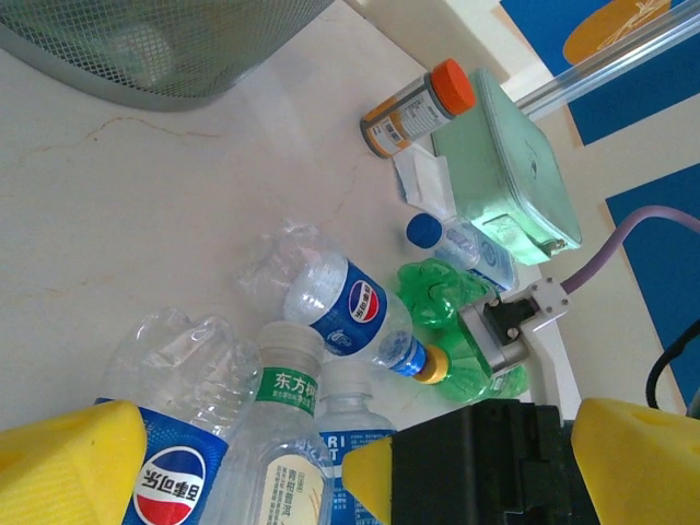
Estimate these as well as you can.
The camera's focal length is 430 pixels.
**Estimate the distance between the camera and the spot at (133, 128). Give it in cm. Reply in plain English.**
The depth of the spot at (133, 128) is 25.6 cm.

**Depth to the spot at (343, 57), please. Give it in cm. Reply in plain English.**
The camera's distance to the spot at (343, 57) comes out to 48.5 cm.

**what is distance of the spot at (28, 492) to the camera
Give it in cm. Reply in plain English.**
The range from the camera to the spot at (28, 492) is 6.4 cm.

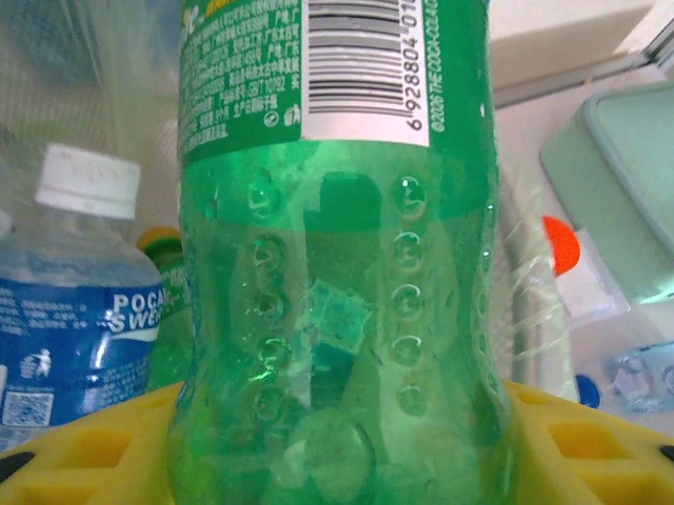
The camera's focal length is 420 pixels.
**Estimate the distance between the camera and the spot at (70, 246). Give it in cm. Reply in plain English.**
The depth of the spot at (70, 246) is 13.6 cm.

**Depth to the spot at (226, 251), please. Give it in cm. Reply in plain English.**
The camera's distance to the spot at (226, 251) comes out to 6.2 cm.

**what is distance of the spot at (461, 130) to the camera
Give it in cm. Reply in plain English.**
The range from the camera to the spot at (461, 130) is 6.2 cm.

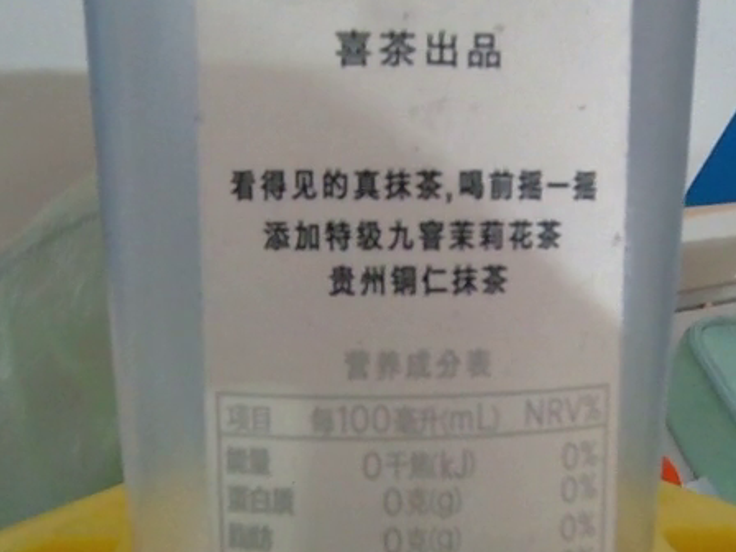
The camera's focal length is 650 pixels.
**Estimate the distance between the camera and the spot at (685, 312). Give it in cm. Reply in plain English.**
The depth of the spot at (685, 312) is 76.6 cm.

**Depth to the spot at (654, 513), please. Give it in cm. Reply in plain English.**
The camera's distance to the spot at (654, 513) comes out to 6.1 cm.

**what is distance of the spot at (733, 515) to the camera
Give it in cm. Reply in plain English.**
The range from the camera to the spot at (733, 515) is 7.2 cm.

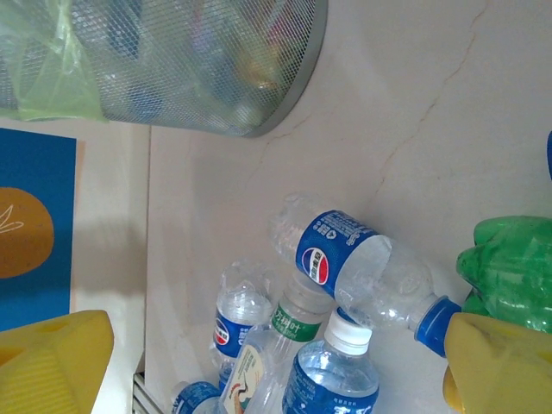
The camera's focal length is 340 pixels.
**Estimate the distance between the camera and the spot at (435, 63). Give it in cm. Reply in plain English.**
The depth of the spot at (435, 63) is 23.3 cm.

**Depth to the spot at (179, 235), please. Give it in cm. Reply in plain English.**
The camera's distance to the spot at (179, 235) comes out to 56.4 cm.

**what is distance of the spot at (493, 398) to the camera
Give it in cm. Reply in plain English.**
The range from the camera to the spot at (493, 398) is 7.5 cm.

